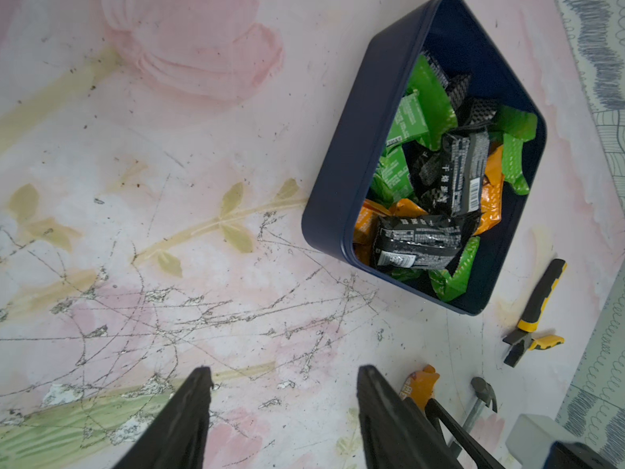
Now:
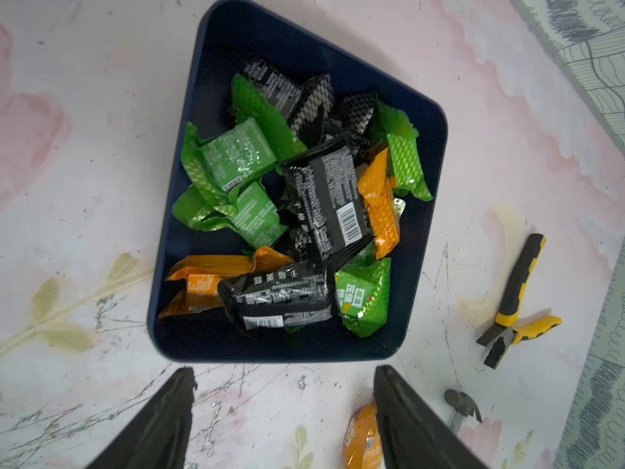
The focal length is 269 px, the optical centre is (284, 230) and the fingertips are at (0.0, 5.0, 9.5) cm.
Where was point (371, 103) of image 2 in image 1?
[494, 107]
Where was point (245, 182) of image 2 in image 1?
[400, 142]
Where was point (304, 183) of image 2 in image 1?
[460, 150]
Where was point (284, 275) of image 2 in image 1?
[425, 222]
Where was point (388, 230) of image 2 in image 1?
[493, 210]
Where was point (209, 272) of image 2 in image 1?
[369, 207]
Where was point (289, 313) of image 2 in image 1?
[423, 254]
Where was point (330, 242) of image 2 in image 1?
[460, 205]
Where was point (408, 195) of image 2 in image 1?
[507, 187]
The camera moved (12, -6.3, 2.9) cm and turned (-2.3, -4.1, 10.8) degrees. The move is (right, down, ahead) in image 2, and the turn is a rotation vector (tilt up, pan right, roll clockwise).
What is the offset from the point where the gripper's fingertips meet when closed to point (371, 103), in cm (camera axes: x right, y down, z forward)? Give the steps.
In image 1: (494, 107)
Lens distortion: small
Without the rotation = (494, 107) rotated by (2.3, 4.1, -10.8) degrees = (501, 43)
Parallax in x = 501 - 371 = 130 px
Pixels from centre = 501 - 284 = 217 px
Depth = (focal length * move right - pixels from centre * move ahead) / parallax = (269 * 12 - 217 * 2.9) / 130 = (3228 - 629.3) / 130 = 2598.7 / 130 = 20.0 cm
Right of the camera ~ 6.5 cm
Down from the camera ~ -8.8 cm
From the fingertips = (right, down, depth) - fingertips = (6.5, -8.8, 20.0) - (0.0, 5.0, 9.5) = (6.5, -13.8, 10.5) cm
Would the fingertips close on that exact spot? no
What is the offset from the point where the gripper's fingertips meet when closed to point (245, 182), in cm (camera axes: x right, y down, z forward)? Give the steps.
In image 1: (400, 142)
Lens distortion: small
Without the rotation = (400, 142) rotated by (2.3, 4.1, -10.8) degrees = (405, 104)
Parallax in x = 405 - 245 = 160 px
Pixels from centre = 405 - 284 = 121 px
Depth = (focal length * move right - pixels from centre * move ahead) / parallax = (269 * 12 - 121 * 2.9) / 160 = (3228 - 350.9) / 160 = 2877.1 / 160 = 18.0 cm
Right of the camera ~ -2.6 cm
Down from the camera ~ -3.0 cm
From the fingertips = (right, down, depth) - fingertips = (-2.6, -3.0, 18.0) - (0.0, 5.0, 9.5) = (-2.6, -8.0, 8.5) cm
Would the fingertips close on that exact spot? no
